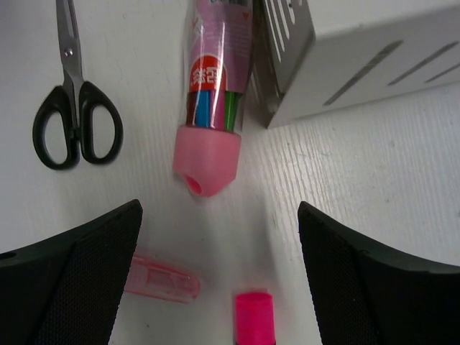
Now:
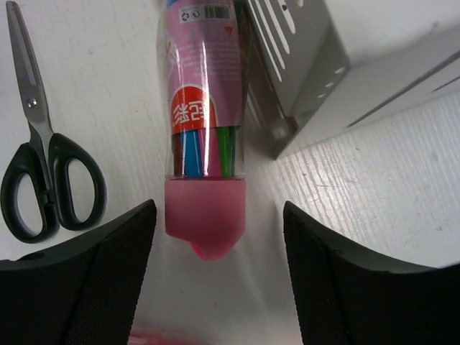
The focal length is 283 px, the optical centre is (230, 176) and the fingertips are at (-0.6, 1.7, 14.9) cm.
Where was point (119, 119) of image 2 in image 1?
[142, 77]
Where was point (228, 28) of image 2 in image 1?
[245, 14]
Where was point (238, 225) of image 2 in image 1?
[231, 171]
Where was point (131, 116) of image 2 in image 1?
[152, 76]
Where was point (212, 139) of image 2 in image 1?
[220, 99]
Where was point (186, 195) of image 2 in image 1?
[193, 140]
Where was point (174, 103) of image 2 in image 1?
[194, 67]
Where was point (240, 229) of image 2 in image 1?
[232, 175]
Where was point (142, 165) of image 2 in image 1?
[156, 118]
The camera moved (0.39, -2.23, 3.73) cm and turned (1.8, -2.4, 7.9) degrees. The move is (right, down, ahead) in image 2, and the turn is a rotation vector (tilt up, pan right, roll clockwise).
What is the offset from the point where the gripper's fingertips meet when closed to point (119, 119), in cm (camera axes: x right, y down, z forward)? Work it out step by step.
In image 1: (142, 77)
Lens distortion: small
With the camera's turn undone = (142, 77) rotated by (-1.8, 2.4, -7.9) degrees = (144, 100)
Shift in x = 144 - 119 = 25 px
Pixels from centre = 144 - 230 = -86 px
Depth = (focal length · move right - pixels from centre · move ahead) / shift = (283 · 0.39 - (-86) · 3.73) / 25 = (110.37 - (-320.78)) / 25 = 431.15 / 25 = 17.2 cm
Right of the camera = (x - centre x) · depth / focal length = (119 - 230) · 17.2 / 283 = -6.7 cm
Down from the camera = (y - centre y) · depth / focal length = (119 - 176) · 17.2 / 283 = -3.5 cm
Offset = (right, down, depth) - fingertips = (-6.7, -3.5, 17.2) - (-0.6, 1.7, 14.9) = (-6.1, -5.2, 2.3) cm
Between the fingers? no
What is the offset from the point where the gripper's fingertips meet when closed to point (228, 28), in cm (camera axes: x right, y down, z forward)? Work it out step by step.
In image 1: (245, 14)
Lens distortion: small
With the camera's turn undone = (245, 14) rotated by (-1.8, 2.4, -7.9) degrees = (235, 24)
Shift in x = 235 - 228 = 7 px, too small to triangulate
Estimated depth ≈ 13.0 cm
Right of the camera = (x - centre x) · depth / focal length = (228 - 230) · 13.0 / 283 = -0.1 cm
Down from the camera = (y - centre y) · depth / focal length = (28 - 176) · 13.0 / 283 = -6.8 cm
Offset = (right, down, depth) - fingertips = (-0.1, -6.8, 13.0) - (-0.6, 1.7, 14.9) = (0.5, -8.5, -1.9) cm
Between the fingers? no
